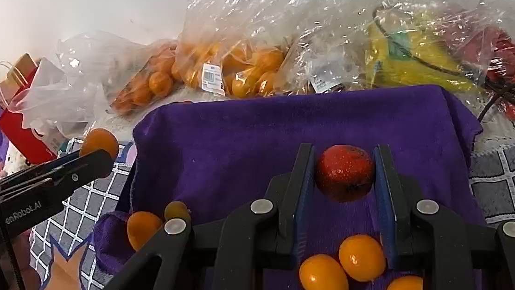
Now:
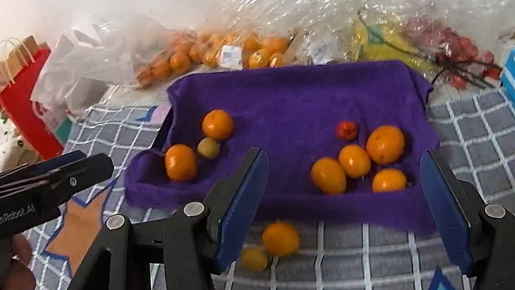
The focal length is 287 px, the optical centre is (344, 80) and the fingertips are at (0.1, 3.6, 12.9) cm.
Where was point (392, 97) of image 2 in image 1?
[422, 142]
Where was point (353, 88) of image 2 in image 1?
[368, 128]
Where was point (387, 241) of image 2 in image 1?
out of view
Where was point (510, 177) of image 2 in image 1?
out of view
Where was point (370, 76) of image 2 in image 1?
[391, 111]
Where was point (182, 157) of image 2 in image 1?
[146, 226]
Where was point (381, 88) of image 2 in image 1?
[407, 129]
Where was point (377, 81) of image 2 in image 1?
[401, 118]
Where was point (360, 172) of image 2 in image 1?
[369, 274]
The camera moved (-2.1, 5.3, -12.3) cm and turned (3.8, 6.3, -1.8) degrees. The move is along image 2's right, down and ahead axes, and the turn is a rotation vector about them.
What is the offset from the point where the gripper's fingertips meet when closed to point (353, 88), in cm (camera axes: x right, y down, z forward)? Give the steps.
Match in image 1: (368, 128)
Lens distortion: small
Corrected for the turn = (368, 128) rotated by (-3.8, -6.3, 1.8) degrees = (335, 148)
Parallax in y = 148 - 88 = 60 px
Pixels from centre = 148 - 80 = 68 px
Depth = (focal length * move down - pixels from centre * move ahead) / parallax = (287 * 5.3 - 68 * (-12.3)) / 60 = (1521.1 - (-836.4)) / 60 = 2357.5 / 60 = 39.3 cm
Right of the camera = (x - centre x) * depth / focal length = (353 - 344) * 39.3 / 287 = 1.2 cm
Down from the camera = (y - centre y) * depth / focal length = (88 - 80) * 39.3 / 287 = 1.1 cm
From the fingertips = (right, down, depth) - fingertips = (1.2, 1.1, 39.3) - (0.1, 3.6, 12.9) = (1.1, -2.5, 26.4) cm
Between the fingers? no
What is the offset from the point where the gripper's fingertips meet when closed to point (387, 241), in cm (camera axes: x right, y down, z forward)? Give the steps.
Match in image 1: out of view, so can't triangulate
Depth ~ 23.2 cm
Right of the camera ~ 4.0 cm
Down from the camera ~ 14.9 cm
From the fingertips = (right, down, depth) - fingertips = (4.0, 14.9, 23.2) - (0.1, 3.6, 12.9) = (3.9, 11.3, 10.3) cm
Between the fingers? no
